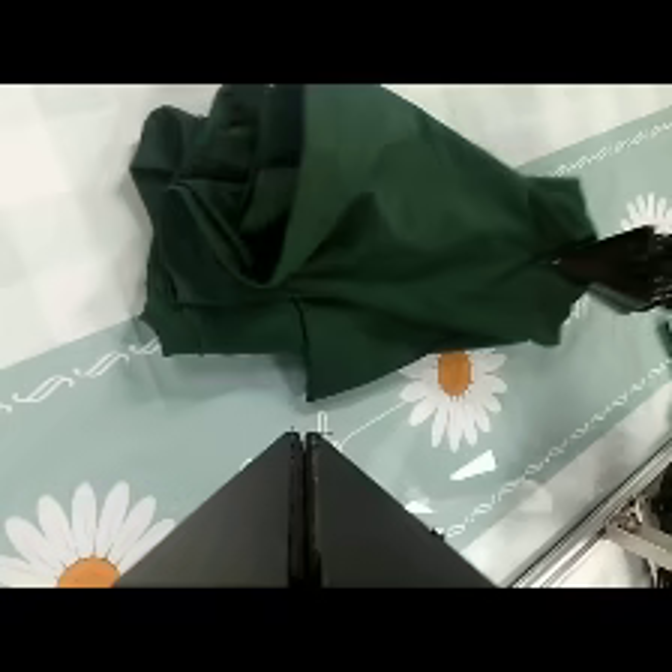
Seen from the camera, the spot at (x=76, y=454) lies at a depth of 39 centimetres.
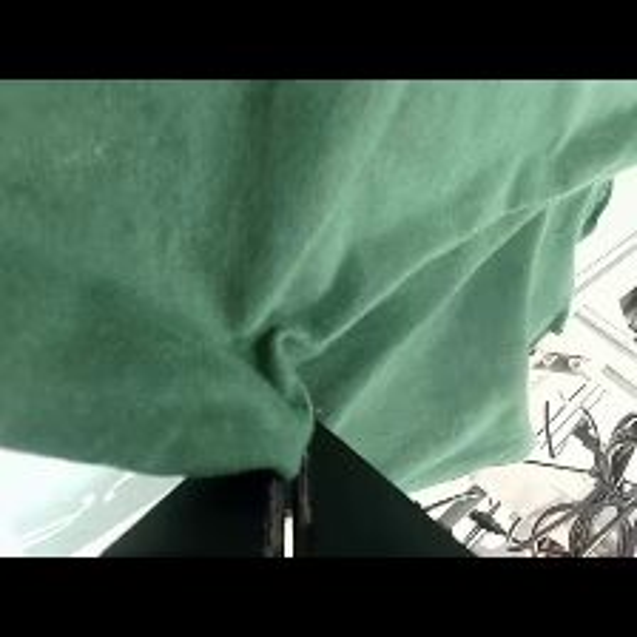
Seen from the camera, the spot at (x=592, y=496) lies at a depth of 38 centimetres.
